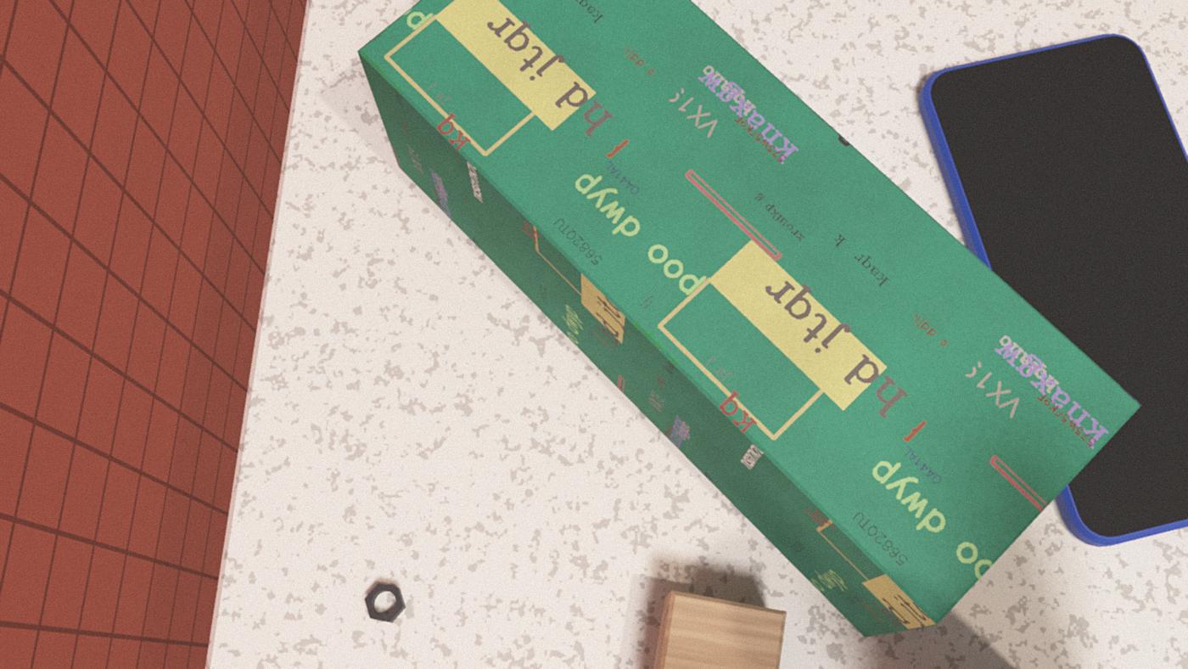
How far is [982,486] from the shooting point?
10.56 inches

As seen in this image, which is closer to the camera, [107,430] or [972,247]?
[972,247]

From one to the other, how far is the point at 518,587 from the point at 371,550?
1.70 inches

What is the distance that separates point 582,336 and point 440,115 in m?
0.08

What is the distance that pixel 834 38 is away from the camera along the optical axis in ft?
1.25

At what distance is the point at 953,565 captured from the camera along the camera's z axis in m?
0.26

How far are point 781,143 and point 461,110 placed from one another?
0.263ft

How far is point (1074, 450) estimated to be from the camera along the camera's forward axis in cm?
27.1

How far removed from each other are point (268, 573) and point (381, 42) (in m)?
0.15

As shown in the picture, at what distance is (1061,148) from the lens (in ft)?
1.19

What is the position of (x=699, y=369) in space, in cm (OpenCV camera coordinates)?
(2.5, 0.8, 27.6)

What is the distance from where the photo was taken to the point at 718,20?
38.3 centimetres

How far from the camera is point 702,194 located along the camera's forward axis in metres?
0.29

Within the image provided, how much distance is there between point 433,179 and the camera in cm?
33.9

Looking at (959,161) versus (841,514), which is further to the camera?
(959,161)

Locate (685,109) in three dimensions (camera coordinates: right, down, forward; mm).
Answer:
(23, -56, 295)

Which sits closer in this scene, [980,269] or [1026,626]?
[980,269]

